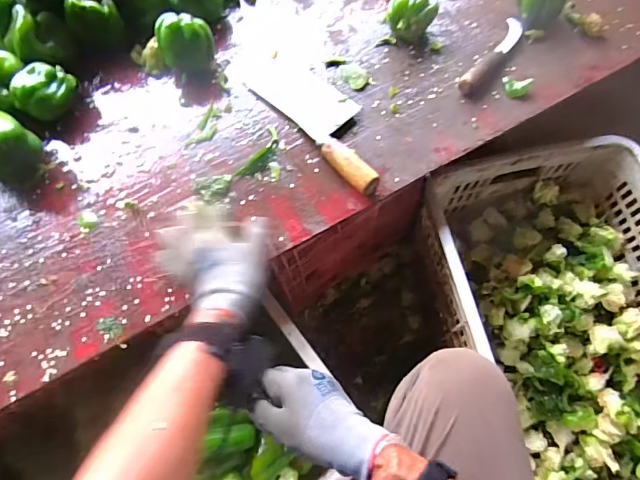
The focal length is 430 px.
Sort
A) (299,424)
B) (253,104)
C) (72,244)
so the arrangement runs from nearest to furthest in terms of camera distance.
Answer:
(299,424), (72,244), (253,104)

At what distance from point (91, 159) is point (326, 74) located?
0.34m

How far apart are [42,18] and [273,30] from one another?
308 millimetres

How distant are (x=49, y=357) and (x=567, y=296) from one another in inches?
28.05

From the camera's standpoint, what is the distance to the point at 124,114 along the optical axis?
2.072 feet

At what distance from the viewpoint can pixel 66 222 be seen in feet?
1.85

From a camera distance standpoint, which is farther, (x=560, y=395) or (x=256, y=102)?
(x=560, y=395)

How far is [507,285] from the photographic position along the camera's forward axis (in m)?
0.69

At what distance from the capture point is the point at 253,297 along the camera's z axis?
0.46 meters

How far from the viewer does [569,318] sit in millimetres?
684

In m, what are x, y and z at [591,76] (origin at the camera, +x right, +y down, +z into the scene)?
(0.398, -0.239, 0.606)

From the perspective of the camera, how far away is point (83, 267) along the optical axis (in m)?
0.54

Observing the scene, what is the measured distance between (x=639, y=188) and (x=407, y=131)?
0.38 m

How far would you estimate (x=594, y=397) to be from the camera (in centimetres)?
69.2

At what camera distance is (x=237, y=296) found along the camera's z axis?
43.4 cm

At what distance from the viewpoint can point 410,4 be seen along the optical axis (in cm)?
61.0

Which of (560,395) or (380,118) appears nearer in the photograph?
(380,118)

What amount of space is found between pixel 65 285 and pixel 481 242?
609 mm

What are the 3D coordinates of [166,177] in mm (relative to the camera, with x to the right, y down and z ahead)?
(-199, -82, 584)

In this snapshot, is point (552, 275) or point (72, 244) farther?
point (552, 275)

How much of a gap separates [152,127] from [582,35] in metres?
0.66

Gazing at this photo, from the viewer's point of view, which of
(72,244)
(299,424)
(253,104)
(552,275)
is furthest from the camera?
(552,275)

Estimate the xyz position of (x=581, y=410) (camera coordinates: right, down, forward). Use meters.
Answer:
(0.438, 0.285, 0.697)
